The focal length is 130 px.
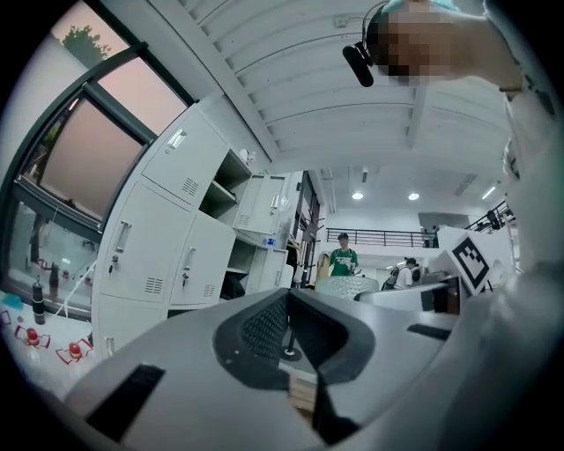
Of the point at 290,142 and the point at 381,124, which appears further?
the point at 290,142

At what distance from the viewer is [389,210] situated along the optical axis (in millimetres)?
5607

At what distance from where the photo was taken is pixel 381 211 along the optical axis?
5730 millimetres

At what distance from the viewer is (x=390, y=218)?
213.87 inches

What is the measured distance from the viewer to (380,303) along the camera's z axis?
0.09 metres

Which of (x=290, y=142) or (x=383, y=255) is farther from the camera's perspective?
(x=383, y=255)

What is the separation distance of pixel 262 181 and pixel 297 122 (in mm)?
1176

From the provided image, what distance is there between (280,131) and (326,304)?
79.19 inches

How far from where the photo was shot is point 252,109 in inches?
50.26

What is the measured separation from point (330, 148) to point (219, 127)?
4.595ft

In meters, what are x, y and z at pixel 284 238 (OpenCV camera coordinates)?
(0.009, 0.138, 1.367)

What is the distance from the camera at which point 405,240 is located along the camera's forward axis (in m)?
4.90

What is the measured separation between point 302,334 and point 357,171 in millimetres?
5385

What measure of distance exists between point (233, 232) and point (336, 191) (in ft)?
18.93

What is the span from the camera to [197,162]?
1.754ft

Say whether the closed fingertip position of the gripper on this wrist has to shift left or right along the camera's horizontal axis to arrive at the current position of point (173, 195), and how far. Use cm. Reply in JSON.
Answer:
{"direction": "left", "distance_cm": 46.1}

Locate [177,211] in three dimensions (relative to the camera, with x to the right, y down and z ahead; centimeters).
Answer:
(-44.4, -5.5, 47.3)

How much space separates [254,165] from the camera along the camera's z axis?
1.58 metres

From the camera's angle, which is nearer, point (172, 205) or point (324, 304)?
point (324, 304)

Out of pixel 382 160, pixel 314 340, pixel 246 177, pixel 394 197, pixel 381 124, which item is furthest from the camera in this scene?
pixel 394 197

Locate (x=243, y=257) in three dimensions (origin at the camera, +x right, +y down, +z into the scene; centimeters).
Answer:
(-32.0, 26.4, 103.2)

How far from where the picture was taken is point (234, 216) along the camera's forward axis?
2.707 feet

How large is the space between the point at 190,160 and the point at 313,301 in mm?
702

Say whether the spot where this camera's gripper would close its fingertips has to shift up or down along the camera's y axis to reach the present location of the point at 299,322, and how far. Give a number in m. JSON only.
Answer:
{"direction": "down", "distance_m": 0.022}

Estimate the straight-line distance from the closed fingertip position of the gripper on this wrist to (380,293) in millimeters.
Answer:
79

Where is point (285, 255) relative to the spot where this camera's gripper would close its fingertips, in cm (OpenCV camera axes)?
(1.0, 15.9, 78.8)

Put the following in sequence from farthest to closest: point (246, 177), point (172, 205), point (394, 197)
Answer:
point (394, 197) > point (246, 177) > point (172, 205)
